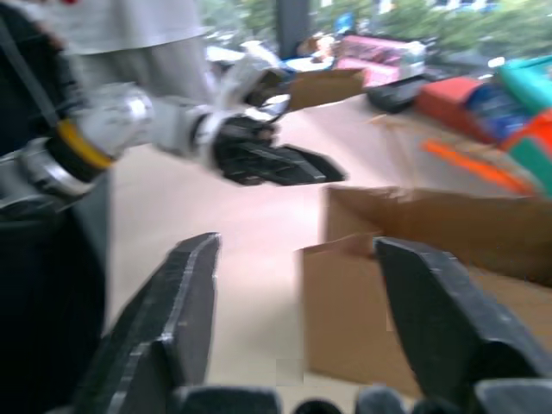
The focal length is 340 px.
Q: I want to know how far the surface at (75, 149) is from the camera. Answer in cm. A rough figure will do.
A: About 30 cm.
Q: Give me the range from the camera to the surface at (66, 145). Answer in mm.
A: Maybe 301 mm.
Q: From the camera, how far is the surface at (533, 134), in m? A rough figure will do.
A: 0.40 m or so.
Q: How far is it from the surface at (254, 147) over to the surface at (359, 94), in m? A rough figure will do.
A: Somewhere around 0.62 m.
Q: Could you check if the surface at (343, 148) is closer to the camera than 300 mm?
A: no
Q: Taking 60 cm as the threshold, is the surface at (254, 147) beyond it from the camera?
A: no
